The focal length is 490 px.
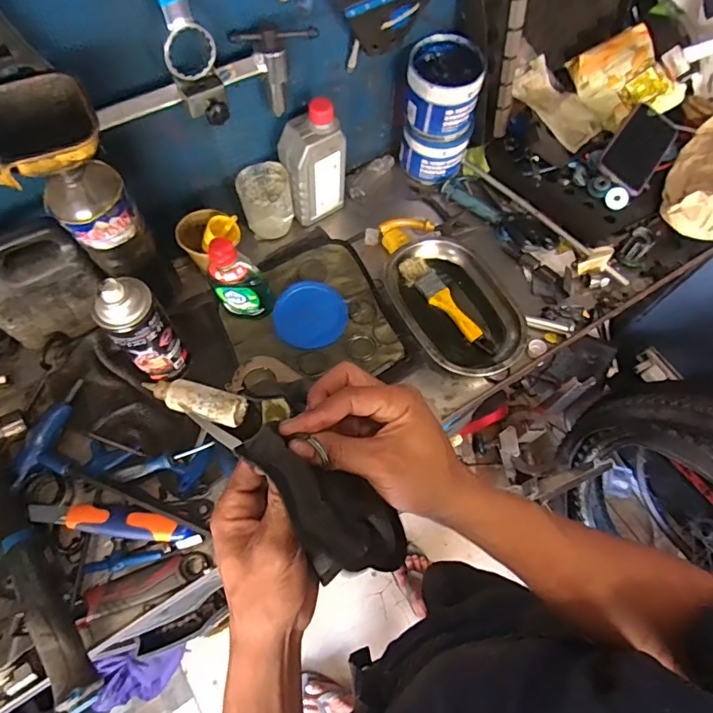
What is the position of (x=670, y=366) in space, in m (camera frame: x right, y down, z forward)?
(0.767, 0.024, 1.204)

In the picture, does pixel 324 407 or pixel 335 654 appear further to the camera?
pixel 335 654

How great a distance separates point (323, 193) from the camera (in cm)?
71.5

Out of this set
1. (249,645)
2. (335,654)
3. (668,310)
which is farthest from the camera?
(335,654)

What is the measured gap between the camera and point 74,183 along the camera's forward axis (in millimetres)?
476

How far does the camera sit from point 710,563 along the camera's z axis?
1.149 metres

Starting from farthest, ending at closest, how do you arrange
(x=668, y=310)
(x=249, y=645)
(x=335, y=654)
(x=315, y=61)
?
(x=335, y=654)
(x=668, y=310)
(x=315, y=61)
(x=249, y=645)

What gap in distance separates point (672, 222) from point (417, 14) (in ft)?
1.444

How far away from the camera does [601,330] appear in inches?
50.37

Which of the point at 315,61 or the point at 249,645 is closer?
the point at 249,645

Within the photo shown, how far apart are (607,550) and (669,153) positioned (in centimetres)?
64.0

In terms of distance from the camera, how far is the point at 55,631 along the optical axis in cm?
48.8

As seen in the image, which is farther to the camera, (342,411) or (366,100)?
(366,100)

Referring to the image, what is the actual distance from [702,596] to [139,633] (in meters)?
0.743

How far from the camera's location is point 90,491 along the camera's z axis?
595 millimetres

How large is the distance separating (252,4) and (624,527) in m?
1.482

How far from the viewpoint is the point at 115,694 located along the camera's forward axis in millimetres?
1109

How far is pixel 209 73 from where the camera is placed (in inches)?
20.18

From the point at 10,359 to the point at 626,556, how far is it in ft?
2.394

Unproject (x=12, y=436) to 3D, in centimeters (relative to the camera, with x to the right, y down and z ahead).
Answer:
(-41.2, 9.6, 59.2)

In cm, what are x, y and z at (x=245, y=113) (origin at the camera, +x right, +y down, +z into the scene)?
(-13.9, -30.5, 61.7)

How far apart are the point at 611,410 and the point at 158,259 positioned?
1036mm

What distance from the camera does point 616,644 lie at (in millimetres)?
369
